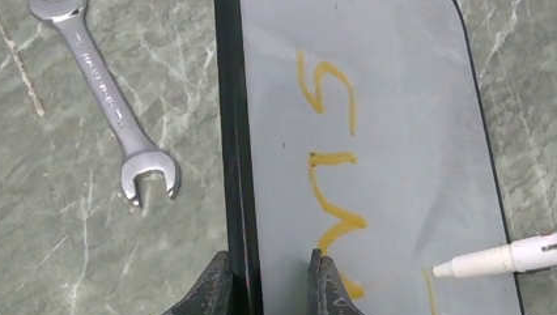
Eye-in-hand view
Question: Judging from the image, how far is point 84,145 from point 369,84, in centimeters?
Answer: 28.3 cm

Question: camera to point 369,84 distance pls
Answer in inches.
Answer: 8.7 in

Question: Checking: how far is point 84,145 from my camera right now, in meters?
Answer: 0.437 m

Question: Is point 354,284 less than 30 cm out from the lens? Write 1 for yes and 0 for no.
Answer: 1

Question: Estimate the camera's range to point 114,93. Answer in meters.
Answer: 0.449 m

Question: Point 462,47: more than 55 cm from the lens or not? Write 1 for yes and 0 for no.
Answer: 0

